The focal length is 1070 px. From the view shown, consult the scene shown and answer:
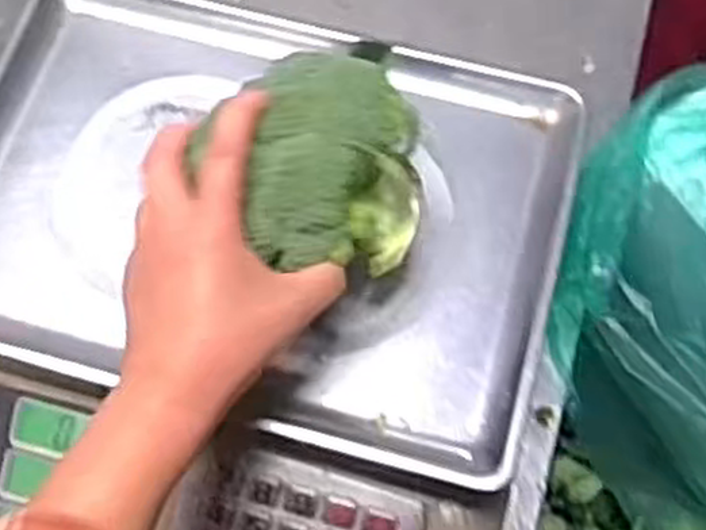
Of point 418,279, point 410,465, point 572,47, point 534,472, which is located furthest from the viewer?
point 572,47

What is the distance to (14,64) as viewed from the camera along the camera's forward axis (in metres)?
0.623

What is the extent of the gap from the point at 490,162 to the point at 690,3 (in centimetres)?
87.4

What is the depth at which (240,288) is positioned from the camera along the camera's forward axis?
1.518 feet

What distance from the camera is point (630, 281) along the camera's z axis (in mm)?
666

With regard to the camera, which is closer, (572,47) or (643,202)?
(643,202)

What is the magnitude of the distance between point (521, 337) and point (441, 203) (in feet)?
0.294

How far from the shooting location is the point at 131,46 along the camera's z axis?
2.070 ft

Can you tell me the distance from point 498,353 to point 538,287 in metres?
0.043

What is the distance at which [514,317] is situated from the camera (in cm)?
56.5

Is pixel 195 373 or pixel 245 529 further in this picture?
pixel 245 529

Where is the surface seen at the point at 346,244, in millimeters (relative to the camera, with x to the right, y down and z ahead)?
(-3, -10, 494)

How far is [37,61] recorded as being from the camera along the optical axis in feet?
2.050

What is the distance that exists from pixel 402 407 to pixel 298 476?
0.067m

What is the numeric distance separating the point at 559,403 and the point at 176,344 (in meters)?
0.291

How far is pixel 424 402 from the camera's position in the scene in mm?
547

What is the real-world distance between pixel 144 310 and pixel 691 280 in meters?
0.343

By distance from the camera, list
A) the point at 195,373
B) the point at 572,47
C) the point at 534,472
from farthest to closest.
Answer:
the point at 572,47 > the point at 534,472 > the point at 195,373

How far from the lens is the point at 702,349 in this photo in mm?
646

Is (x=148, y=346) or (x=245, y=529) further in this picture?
(x=245, y=529)

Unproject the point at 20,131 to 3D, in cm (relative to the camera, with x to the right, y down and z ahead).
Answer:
(-19.2, -7.7, 60.7)

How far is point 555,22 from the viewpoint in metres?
0.767

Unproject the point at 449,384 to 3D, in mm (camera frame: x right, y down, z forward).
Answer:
(49, 61, 551)
